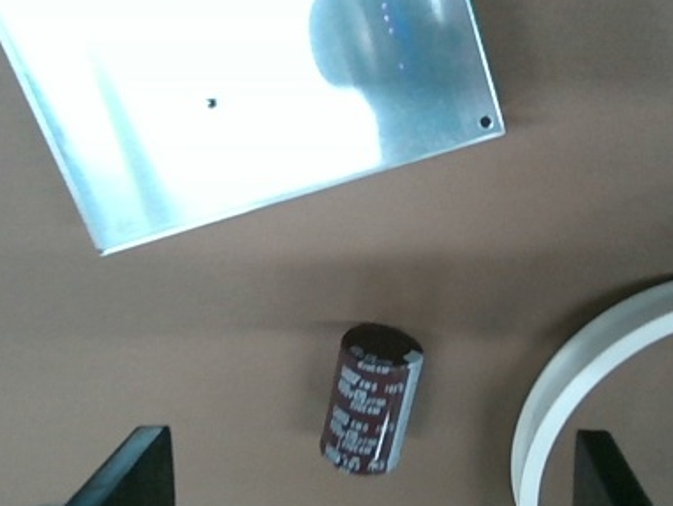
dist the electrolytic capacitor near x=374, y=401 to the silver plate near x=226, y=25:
13.1 cm.
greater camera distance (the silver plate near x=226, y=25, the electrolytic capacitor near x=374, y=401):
The electrolytic capacitor.
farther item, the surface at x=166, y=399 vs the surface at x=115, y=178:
The surface at x=166, y=399.
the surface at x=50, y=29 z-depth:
19.6 cm.
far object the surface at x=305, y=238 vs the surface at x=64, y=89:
The surface at x=305, y=238.
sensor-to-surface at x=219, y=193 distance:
20.9 cm.
